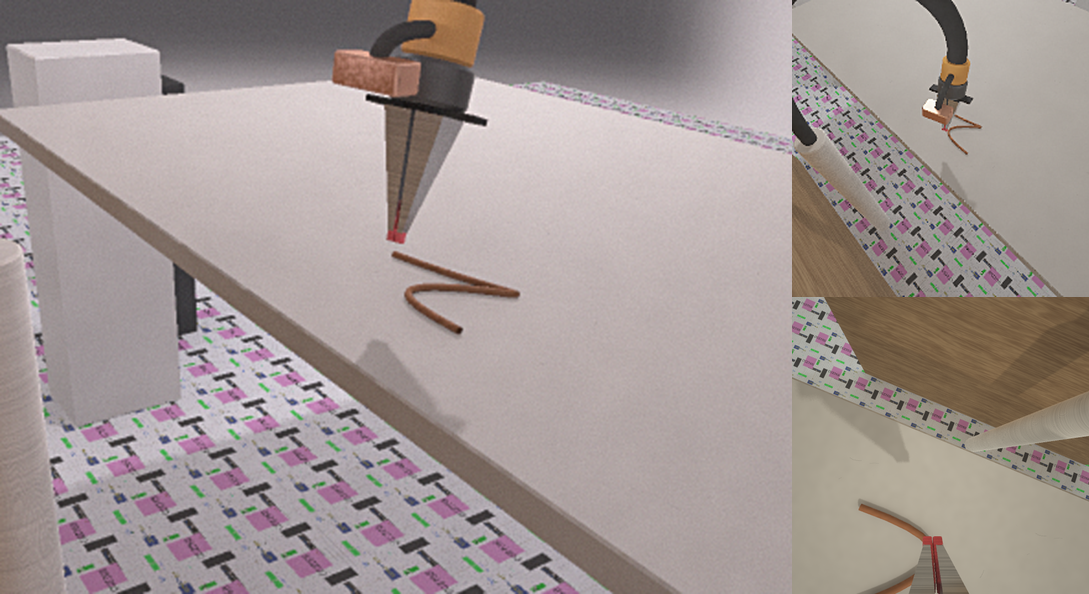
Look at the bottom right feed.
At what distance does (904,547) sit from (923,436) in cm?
12.2

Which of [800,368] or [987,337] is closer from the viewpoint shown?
[987,337]

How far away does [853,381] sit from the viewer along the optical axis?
1.01 metres

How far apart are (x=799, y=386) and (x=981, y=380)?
0.63 meters

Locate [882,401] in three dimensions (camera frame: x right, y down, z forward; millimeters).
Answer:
(-363, -271, 1033)

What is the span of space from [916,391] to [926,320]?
537 mm

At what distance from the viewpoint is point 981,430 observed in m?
1.12

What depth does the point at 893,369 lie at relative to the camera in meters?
0.85

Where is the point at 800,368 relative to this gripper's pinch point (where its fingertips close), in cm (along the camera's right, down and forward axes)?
(-85.2, -54.5, 84.1)

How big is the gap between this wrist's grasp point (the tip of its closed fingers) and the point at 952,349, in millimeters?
600

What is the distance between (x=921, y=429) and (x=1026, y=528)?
2.955 feet

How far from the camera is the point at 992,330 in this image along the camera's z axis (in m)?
0.47

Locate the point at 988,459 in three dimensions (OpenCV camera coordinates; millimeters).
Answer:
(55, 16, 206)

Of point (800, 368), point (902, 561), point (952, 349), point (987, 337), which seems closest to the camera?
point (902, 561)

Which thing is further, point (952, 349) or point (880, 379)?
point (880, 379)

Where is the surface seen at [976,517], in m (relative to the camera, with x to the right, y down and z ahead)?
(0.039, 0.080, 0.197)

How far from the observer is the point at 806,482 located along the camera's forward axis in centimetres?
17.0

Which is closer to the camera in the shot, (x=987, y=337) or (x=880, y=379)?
(x=987, y=337)

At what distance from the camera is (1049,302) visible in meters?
0.36

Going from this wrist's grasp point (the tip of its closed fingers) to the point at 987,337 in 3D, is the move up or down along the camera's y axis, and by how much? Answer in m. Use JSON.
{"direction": "up", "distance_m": 0.369}

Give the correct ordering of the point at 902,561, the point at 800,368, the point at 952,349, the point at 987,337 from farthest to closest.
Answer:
the point at 800,368
the point at 952,349
the point at 987,337
the point at 902,561

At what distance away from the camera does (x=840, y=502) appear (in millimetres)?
174

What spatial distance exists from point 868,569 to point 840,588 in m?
0.03

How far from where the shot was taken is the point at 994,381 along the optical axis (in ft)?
2.21

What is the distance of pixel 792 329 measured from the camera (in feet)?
3.21

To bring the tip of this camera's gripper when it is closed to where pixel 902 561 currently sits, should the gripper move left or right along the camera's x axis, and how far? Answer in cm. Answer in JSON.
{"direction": "left", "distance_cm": 3.5}

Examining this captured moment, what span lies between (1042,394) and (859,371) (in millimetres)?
982
